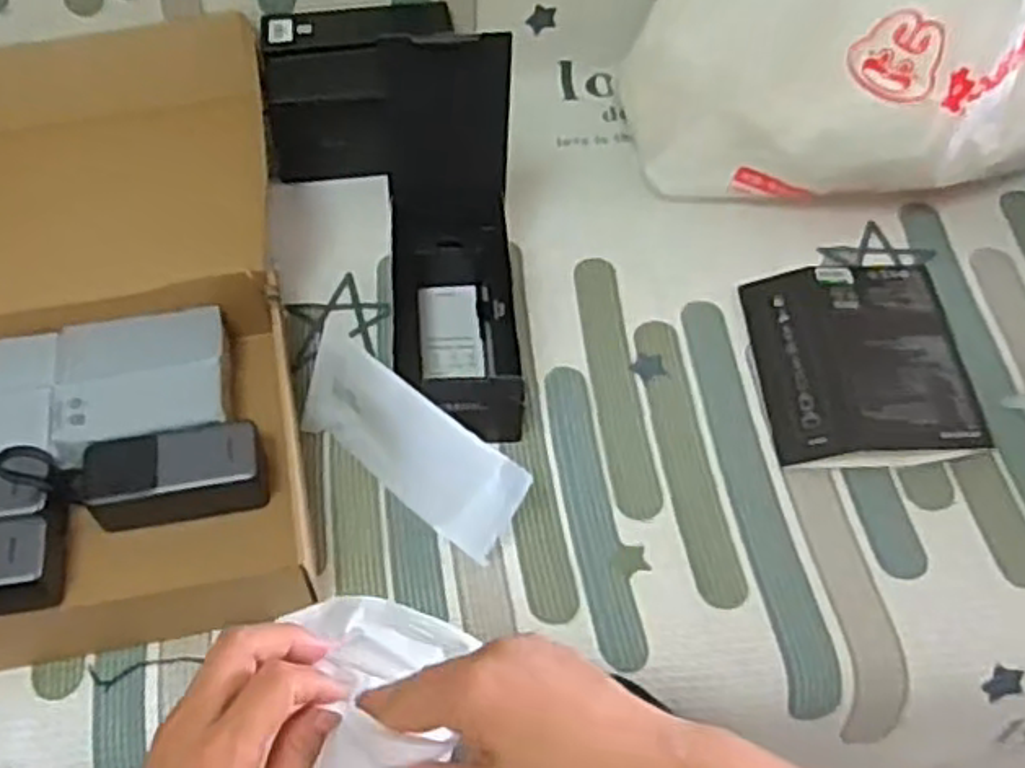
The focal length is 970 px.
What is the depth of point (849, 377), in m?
0.776
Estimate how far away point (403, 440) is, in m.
0.722
